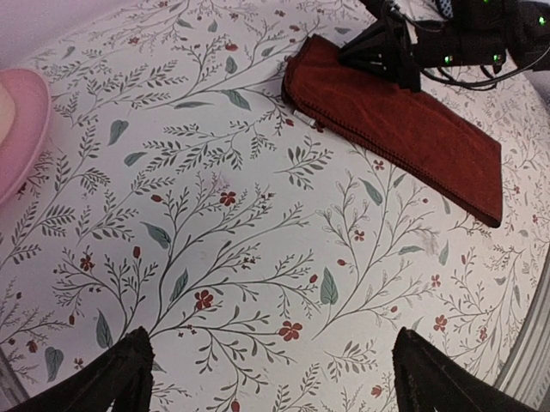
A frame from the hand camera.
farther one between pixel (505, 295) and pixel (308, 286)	pixel (505, 295)
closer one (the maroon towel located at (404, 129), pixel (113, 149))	pixel (113, 149)
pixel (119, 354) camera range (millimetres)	72
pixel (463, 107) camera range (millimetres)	388
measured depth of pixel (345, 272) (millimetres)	254
